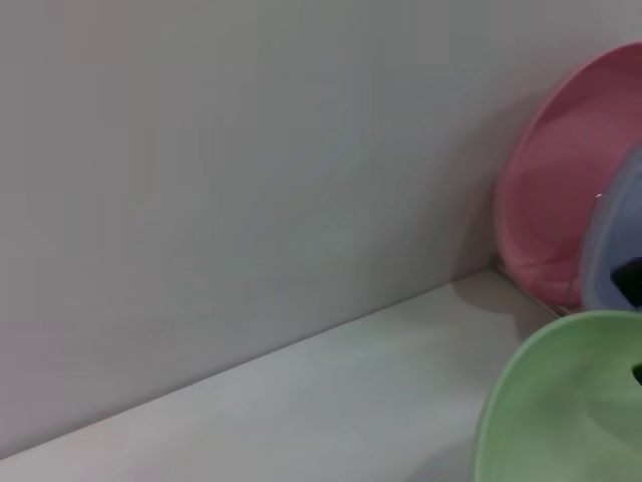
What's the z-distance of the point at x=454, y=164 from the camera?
~46.9 centimeters.
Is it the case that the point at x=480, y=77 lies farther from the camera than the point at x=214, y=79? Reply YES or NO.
YES.
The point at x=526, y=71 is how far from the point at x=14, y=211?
~35.6 centimeters.
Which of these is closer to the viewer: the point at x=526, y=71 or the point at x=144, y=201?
The point at x=144, y=201.
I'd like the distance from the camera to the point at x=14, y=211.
~32.9 centimeters.
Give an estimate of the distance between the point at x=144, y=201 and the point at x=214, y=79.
~8.2 centimeters.
